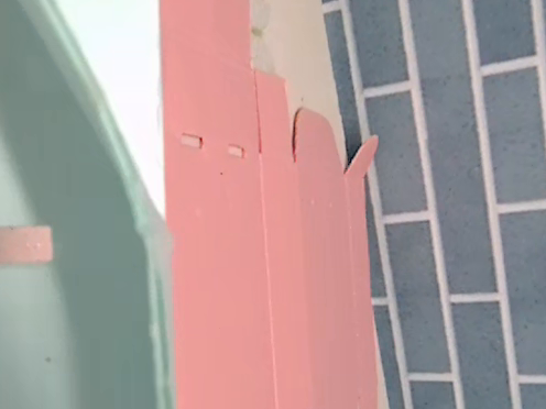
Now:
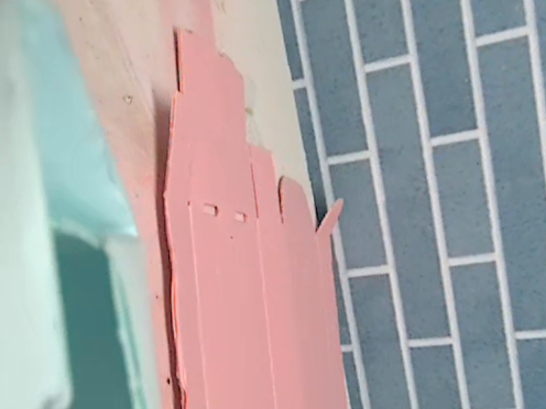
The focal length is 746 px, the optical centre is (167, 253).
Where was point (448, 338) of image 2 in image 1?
[495, 293]
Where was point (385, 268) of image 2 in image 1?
[426, 214]
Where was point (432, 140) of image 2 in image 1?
[482, 68]
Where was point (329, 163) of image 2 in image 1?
[365, 95]
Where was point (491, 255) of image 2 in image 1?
out of view
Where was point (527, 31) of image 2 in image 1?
out of view
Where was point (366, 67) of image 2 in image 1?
out of view
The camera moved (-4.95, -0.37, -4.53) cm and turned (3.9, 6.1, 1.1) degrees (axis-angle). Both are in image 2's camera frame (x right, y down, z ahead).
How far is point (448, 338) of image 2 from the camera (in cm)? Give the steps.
In image 1: (495, 293)
Lens distortion: small, but non-square pixels can throw off triangulation
Depth by eye ~ 61.9 cm
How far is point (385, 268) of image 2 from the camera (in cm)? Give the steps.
In image 1: (426, 214)
Lens distortion: small
With the camera's turn undone = (426, 214) rotated by (-3.9, -6.1, -1.1) degrees = (339, 261)
Shift in x = 339 - 385 = -46 px
Pixels from centre = 339 - 167 = 172 px
Depth = (focal length * move right - pixels from centre * move ahead) / shift = (746 * (-4.95) - 172 * (-4.53)) / (-46) = (-3692.7 - (-779.16)) / (-46) = -2913.54 / (-46) = 63.3 cm
